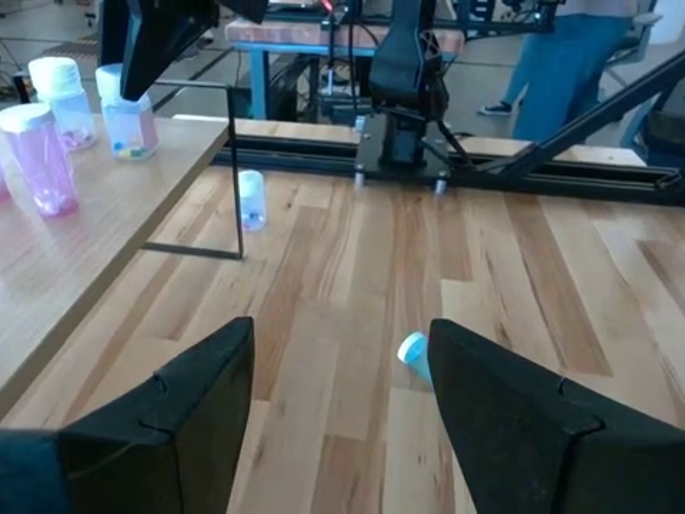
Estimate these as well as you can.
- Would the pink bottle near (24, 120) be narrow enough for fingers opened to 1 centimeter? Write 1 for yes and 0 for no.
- 0
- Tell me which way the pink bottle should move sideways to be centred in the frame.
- right
